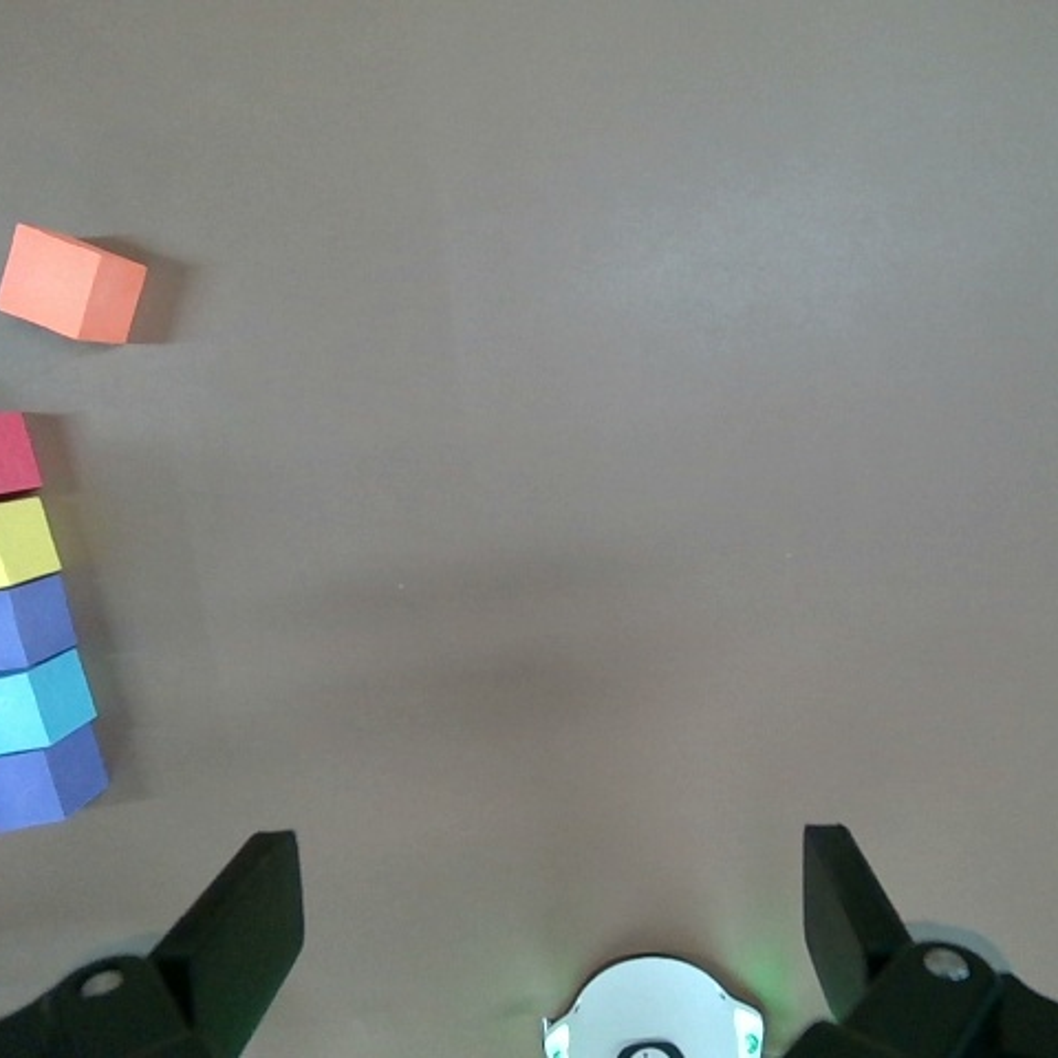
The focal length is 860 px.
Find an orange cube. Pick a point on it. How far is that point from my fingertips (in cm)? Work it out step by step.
Where the fingertips would meet: at (553, 843), depth ≈ 16.4 cm
Orange cube: at (71, 287), depth ≈ 58.2 cm
Ahead = object depth − fingertip depth = 58.2 − 16.4 = 41.8 cm
Right of the fingertips ≈ -36.0 cm
Down from the fingertips ≈ -22.9 cm
Total distance = √(ahead² + right² + down²) = √(41.8² + (-36.0)² + (-22.9)²) = 59.7 cm
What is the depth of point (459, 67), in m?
0.61
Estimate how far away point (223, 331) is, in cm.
64.8
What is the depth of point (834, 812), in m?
0.70
